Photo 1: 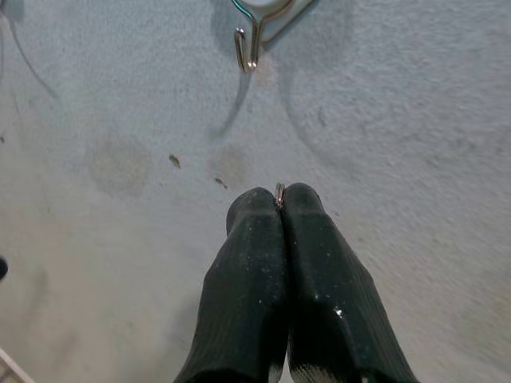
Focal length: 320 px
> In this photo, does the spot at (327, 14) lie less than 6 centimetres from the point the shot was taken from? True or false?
False.
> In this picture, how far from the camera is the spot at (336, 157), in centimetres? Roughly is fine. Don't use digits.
Fourteen centimetres.
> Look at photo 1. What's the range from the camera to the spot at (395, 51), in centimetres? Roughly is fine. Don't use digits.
Eleven centimetres.
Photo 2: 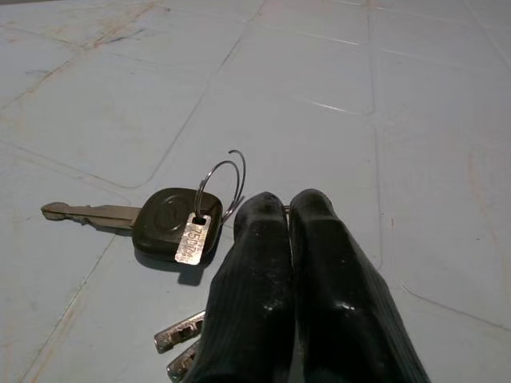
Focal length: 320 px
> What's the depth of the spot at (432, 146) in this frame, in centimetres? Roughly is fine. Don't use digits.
Eighteen centimetres.
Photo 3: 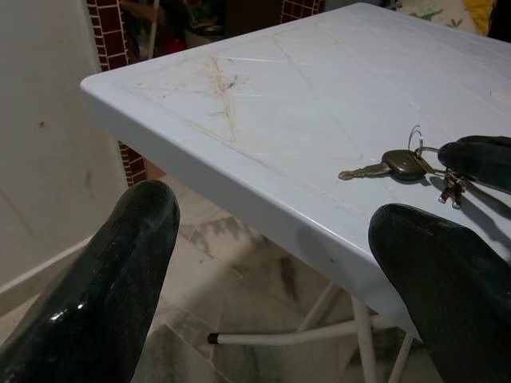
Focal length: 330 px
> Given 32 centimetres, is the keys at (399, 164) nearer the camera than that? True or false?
True.
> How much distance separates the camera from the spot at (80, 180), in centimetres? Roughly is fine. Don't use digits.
Eighty-three centimetres.
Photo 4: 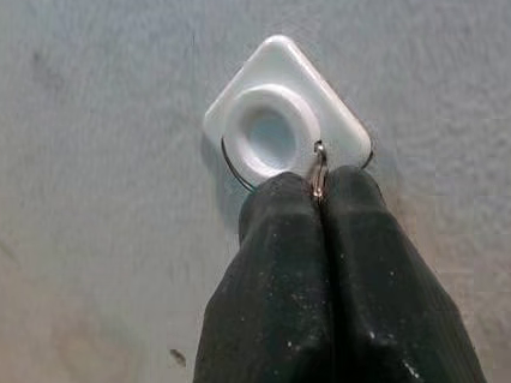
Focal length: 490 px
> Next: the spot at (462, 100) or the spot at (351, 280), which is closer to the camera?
The spot at (351, 280).
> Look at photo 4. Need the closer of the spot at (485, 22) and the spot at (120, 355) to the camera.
The spot at (485, 22).
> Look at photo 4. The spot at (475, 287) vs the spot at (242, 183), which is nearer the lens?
The spot at (475, 287).
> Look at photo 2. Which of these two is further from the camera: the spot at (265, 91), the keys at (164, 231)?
The spot at (265, 91).
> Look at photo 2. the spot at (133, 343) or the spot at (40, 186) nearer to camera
The spot at (133, 343).
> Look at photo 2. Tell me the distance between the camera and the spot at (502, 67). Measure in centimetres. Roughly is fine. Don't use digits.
Twenty-five centimetres.
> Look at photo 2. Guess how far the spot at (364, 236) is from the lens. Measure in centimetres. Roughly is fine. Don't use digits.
Thirteen centimetres.
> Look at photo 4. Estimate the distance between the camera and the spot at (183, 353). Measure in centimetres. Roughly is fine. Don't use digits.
Twenty centimetres.
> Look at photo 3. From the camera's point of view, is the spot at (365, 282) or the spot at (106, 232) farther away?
The spot at (365, 282).
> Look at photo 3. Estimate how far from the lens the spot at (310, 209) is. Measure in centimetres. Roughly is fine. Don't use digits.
Twenty-two centimetres.
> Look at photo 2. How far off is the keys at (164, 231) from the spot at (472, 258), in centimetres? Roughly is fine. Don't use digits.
Twelve centimetres.
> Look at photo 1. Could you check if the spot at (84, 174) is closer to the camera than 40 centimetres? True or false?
True.
